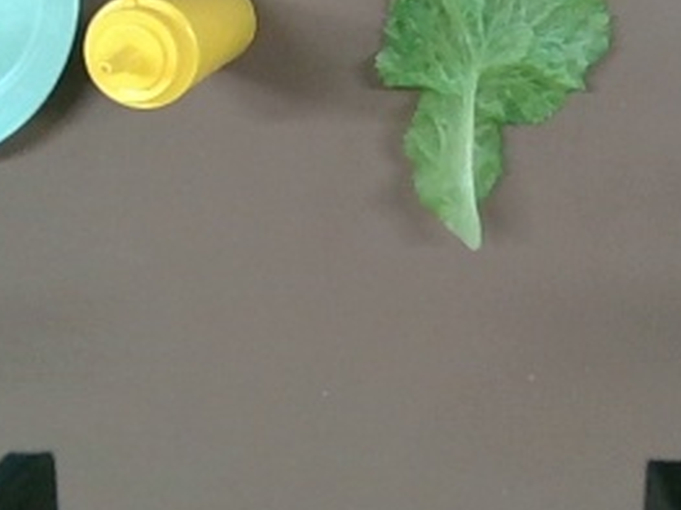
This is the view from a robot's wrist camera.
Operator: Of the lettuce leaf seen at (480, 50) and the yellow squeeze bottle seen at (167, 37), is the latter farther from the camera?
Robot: nope
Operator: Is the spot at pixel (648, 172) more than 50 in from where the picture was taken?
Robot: nope
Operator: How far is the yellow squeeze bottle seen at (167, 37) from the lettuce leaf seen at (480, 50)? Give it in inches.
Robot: 7.2
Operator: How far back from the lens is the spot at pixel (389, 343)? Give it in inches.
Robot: 23.4
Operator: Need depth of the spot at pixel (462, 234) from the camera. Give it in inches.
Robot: 20.7
